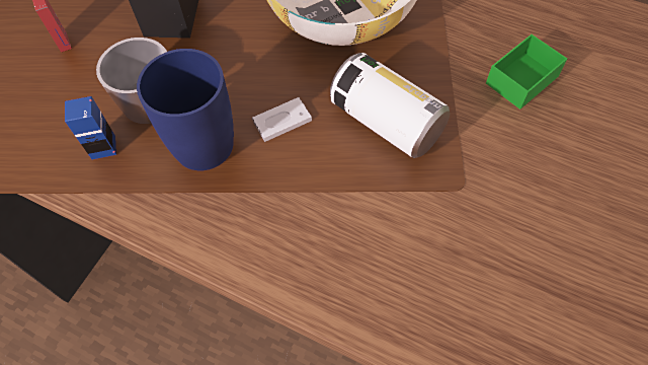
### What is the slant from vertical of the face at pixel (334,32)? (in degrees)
9

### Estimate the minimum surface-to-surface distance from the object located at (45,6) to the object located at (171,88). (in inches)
7.6

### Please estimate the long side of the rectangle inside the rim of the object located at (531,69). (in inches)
2.7

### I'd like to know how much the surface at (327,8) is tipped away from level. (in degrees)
0

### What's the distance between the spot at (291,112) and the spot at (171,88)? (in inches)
5.4

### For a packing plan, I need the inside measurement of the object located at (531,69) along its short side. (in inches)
1.9

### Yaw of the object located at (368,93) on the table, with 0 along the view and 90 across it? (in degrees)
47

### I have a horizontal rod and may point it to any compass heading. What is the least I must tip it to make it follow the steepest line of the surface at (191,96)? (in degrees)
85

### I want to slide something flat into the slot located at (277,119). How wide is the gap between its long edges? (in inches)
0.6

